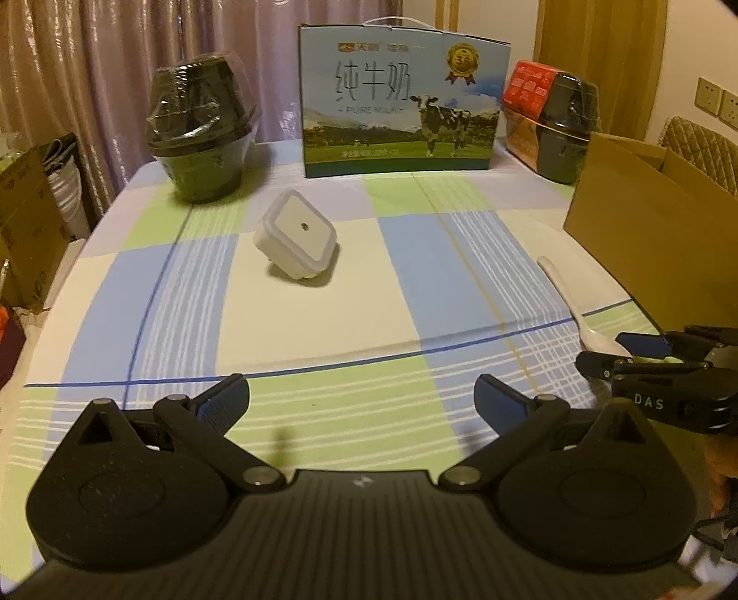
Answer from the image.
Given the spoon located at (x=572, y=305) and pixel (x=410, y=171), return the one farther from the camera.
Pixel (x=410, y=171) lies farther out.
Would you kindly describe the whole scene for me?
A table with a checked cloth in pale blue, green and cream stands in a room with shiny curtains behind it. Several packages and a small white rounded object sit on the table, with an open cardboard box at the right. A black gripper fills the foreground, and another black device is reaching towards a spoon on the right.
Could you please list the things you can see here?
I can see a milk carton, two dark plastic-wrapped containers, a small white rounded object, a pale spoon, cardboard boxes, a checked tablecloth, curtains, wall sockets, a quilted chair back and black gripping devices.
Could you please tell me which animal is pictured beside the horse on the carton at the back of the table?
There is no horse on the carton; the animals pictured on it are cows.
